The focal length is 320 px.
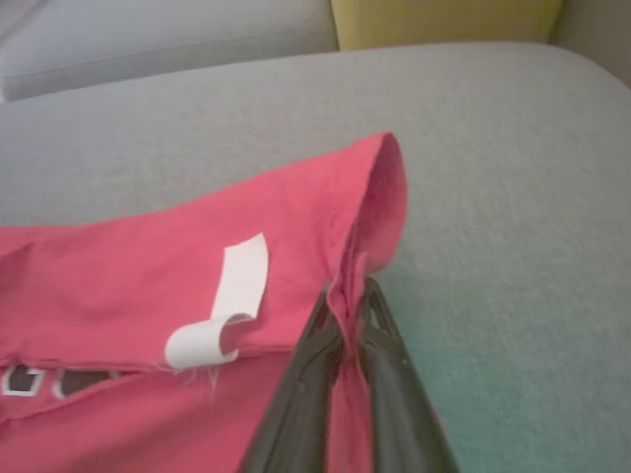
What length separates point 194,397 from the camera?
0.501 feet

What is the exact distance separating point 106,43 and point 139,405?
58.0cm

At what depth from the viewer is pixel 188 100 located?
0.322 metres

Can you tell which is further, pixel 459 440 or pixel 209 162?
pixel 209 162

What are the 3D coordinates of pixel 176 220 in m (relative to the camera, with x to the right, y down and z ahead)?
(-0.087, -0.010, 0.212)

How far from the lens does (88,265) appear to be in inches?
7.85

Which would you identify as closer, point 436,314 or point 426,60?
point 436,314

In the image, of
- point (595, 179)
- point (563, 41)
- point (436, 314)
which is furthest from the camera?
point (563, 41)

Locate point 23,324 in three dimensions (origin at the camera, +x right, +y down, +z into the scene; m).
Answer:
(-0.164, 0.050, 0.188)

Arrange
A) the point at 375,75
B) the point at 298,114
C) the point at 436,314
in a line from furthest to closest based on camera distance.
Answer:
1. the point at 375,75
2. the point at 298,114
3. the point at 436,314

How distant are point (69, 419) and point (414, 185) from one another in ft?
0.772

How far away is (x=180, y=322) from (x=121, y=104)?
0.261m

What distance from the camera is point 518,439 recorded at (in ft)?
0.437

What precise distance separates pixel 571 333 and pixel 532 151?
14.2 cm

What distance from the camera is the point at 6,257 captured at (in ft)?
0.663

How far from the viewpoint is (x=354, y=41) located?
48.0 cm

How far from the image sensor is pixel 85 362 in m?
0.167

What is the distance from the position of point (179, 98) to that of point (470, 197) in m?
0.280

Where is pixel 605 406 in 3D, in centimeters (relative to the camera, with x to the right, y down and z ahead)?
(13.9, 8.1, 13.3)

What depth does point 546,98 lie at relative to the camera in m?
0.273

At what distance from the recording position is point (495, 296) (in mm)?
172

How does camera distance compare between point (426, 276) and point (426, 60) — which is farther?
point (426, 60)

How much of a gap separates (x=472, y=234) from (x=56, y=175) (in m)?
0.318
